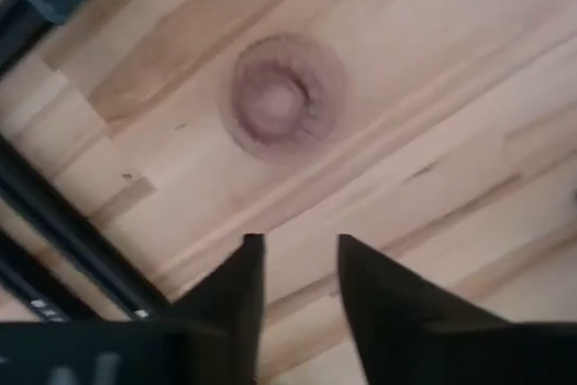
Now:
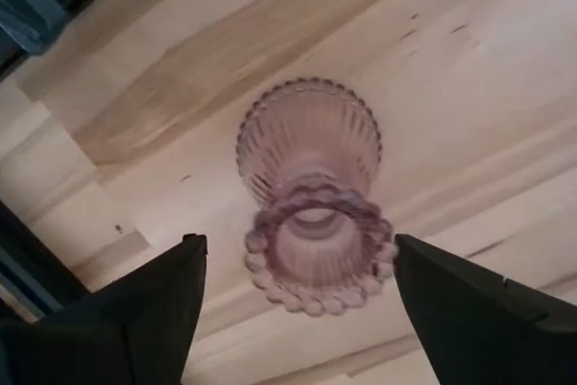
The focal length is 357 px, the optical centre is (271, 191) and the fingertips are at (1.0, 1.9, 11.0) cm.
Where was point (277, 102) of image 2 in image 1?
[252, 54]
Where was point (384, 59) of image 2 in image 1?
[330, 14]
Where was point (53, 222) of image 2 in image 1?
[71, 175]
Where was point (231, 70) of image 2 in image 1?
[213, 32]
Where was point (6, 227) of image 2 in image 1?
[33, 180]
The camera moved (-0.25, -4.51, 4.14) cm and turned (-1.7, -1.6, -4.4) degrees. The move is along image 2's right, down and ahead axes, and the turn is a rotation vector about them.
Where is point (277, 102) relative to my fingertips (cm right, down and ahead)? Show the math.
Match in image 1: (252, 54)
Lens distortion: small
Corrected for the turn = (252, 54) rotated by (1.7, 1.6, 4.4) degrees = (273, 41)
Parallax in y = 41 − 102 = -61 px
Pixels from centre = 41 − 191 = -150 px
Depth = (focal length × move down − pixels from centre × move ahead) / parallax = (357 × (-4.51) − (-150) × 4.14) / (-61) = (-1610.07 − (-621)) / (-61) = -989.07 / (-61) = 16.2 cm
Right of the camera = (x − centre x) × depth / focal length = (277 − 271) × 16.2 / 357 = 0.3 cm
Down from the camera = (y − centre y) × depth / focal length = (102 − 191) × 16.2 / 357 = -4.0 cm
Offset = (right, down, depth) − fingertips = (0.3, -4.0, 16.2) − (1.0, 1.9, 11.0) = (-0.7, -5.9, 5.2) cm
Between the fingers? no
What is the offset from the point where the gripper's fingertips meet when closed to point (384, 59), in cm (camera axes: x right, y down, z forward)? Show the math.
Match in image 1: (330, 14)
Lens distortion: small
Corrected for the turn = (330, 14) rotated by (1.7, 1.6, 4.4) degrees = (355, 5)
Parallax in y = 5 − 59 = -54 px
Pixels from centre = 5 − 191 = -186 px
Depth = (focal length × move down − pixels from centre × move ahead) / parallax = (357 × (-4.51) − (-186) × 4.14) / (-54) = (-1610.07 − (-770.04)) / (-54) = -840.03 / (-54) = 15.6 cm
Right of the camera = (x − centre x) × depth / focal length = (384 − 271) × 15.6 / 357 = 4.9 cm
Down from the camera = (y − centre y) × depth / focal length = (59 − 191) × 15.6 / 357 = -5.8 cm
Offset = (right, down, depth) − fingertips = (4.9, -5.8, 15.6) − (1.0, 1.9, 11.0) = (3.9, -7.7, 4.6) cm
Between the fingers? no
